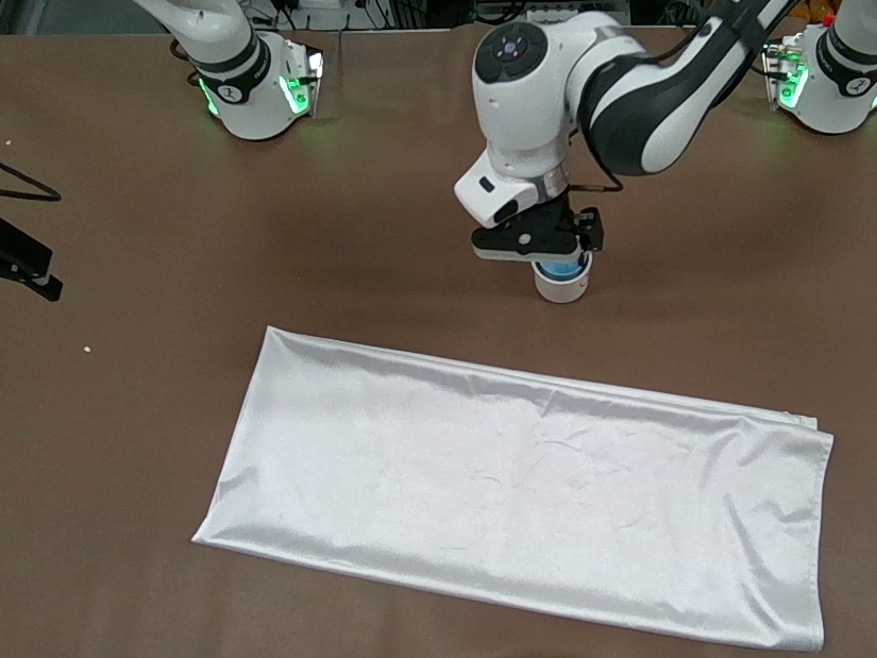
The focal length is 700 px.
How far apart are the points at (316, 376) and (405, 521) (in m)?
0.275
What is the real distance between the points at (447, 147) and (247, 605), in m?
0.815
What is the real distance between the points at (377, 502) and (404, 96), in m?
0.735
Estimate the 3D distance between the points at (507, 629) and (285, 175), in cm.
85.3
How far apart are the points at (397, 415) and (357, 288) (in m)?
0.236
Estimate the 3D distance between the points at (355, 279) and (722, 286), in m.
0.610
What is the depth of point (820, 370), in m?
1.100
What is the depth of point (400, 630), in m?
0.985
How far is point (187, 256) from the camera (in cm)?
119.5
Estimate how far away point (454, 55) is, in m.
1.316
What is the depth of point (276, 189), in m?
1.238
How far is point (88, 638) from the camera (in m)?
0.990
